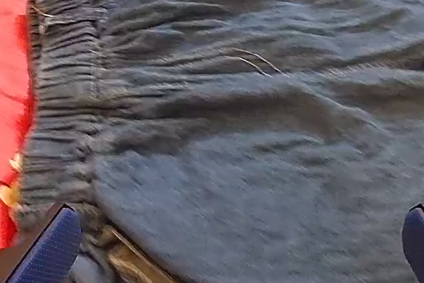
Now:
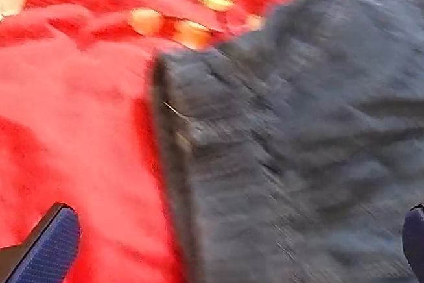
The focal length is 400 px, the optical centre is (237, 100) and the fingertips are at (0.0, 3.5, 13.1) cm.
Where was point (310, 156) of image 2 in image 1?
[124, 25]
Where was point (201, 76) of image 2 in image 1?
out of view
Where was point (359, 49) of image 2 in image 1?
out of view
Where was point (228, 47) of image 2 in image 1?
out of view
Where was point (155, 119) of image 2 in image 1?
[29, 22]
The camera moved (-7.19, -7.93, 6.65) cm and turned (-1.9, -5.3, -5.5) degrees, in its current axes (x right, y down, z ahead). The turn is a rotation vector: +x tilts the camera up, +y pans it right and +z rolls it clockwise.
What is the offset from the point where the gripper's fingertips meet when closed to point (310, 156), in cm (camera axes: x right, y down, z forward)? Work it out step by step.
Match in image 1: (124, 25)
Lens distortion: small
Corrected for the turn = (124, 25) rotated by (1.9, 5.3, 5.5) degrees = (170, 4)
Disparity in y = 4 - 156 = -152 px
Pixels from centre = 4 - 100 = -96 px
Depth = (focal length * move down - pixels from centre * move ahead) / disparity = (400 * (-7.93) - (-96) * 6.65) / (-152) = (-3172 - (-638.4)) / (-152) = -2533.6 / (-152) = 16.7 cm
Right of the camera = (x - centre x) * depth / focal length = (310 - 237) * 16.7 / 400 = 3.0 cm
Down from the camera = (y - centre y) * depth / focal length = (156 - 100) * 16.7 / 400 = 2.3 cm
Offset = (right, down, depth) - fingertips = (3.0, 2.3, 16.7) - (0.0, 3.5, 13.1) = (3.0, -1.2, 3.6) cm
Between the fingers? no
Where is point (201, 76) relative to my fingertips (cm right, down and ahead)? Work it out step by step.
Match in image 1: out of view, so can't triangulate
Depth by eye ≈ 17.7 cm
Right of the camera = (x - centre x) * depth / focal length = (201 - 237) * 17.7 / 400 = -1.6 cm
Down from the camera = (y - centre y) * depth / focal length = (76 - 100) * 17.7 / 400 = -1.1 cm
Offset = (right, down, depth) - fingertips = (-1.6, -1.1, 17.7) - (0.0, 3.5, 13.1) = (-1.6, -4.6, 4.6) cm
Between the fingers? no
